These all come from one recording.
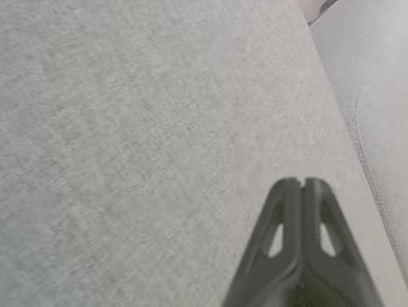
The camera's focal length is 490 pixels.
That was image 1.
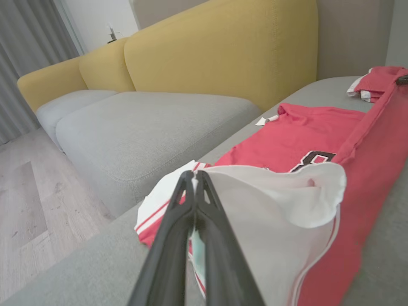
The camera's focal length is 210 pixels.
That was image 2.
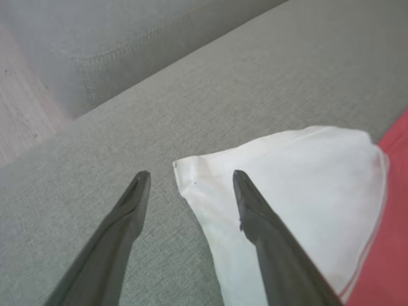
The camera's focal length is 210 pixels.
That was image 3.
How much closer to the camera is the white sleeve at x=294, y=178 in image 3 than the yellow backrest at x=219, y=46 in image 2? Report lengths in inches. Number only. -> 24.6
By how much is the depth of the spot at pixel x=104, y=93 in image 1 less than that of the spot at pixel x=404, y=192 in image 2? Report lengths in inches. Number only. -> 1.8
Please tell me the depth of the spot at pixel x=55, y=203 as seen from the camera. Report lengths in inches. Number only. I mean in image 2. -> 43.0
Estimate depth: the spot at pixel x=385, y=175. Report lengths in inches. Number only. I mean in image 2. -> 9.5
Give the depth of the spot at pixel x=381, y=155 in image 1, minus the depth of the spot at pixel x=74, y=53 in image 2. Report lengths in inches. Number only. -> -91.0
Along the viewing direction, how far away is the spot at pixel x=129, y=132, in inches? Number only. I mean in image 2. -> 26.7
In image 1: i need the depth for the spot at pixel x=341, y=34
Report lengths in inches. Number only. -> 37.4
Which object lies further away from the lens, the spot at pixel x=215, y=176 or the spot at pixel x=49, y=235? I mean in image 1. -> spot at pixel x=215, y=176
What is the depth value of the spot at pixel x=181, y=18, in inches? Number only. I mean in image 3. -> 13.5
